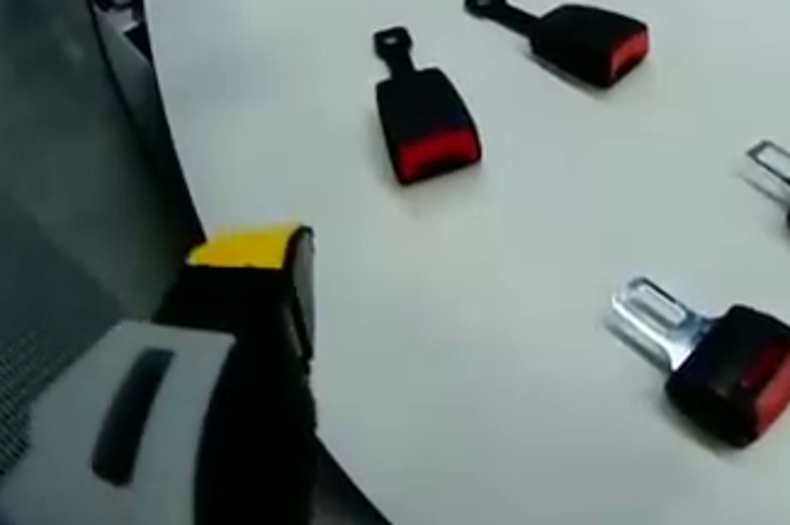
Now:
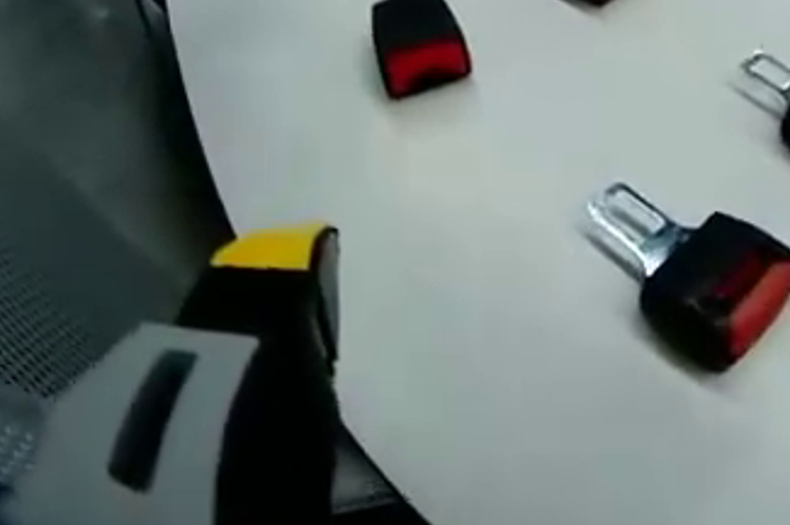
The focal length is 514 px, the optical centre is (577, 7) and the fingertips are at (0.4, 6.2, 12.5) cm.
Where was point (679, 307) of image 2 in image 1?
[705, 393]
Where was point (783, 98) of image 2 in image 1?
out of view
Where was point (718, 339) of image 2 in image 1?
[743, 421]
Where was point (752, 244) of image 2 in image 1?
[771, 334]
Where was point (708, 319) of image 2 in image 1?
[734, 404]
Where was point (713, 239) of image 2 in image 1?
[734, 329]
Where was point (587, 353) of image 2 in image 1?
[616, 437]
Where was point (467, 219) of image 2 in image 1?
[490, 311]
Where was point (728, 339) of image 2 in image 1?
[752, 421]
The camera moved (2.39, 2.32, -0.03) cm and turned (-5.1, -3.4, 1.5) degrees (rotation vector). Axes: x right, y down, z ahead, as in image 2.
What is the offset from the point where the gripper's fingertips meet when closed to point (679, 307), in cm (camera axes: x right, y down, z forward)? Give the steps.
In image 1: (705, 393)
Lens distortion: too large to triangulate
Depth: about 14.9 cm
Right of the camera: about 3.4 cm
Down from the camera: about 10.0 cm
Offset = (right, down, depth) - fingertips = (3.4, 10.0, 14.9) - (0.4, 6.2, 12.5) = (3.0, 3.8, 2.4) cm
Between the fingers? no
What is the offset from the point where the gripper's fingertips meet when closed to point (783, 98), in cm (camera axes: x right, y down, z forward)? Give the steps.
In image 1: out of view, so can't triangulate
Depth: about 24.5 cm
Right of the camera: about 10.6 cm
Down from the camera: about 4.6 cm
Offset = (right, down, depth) - fingertips = (10.6, 4.6, 24.5) - (0.4, 6.2, 12.5) = (10.2, -1.6, 12.0) cm
Between the fingers? no
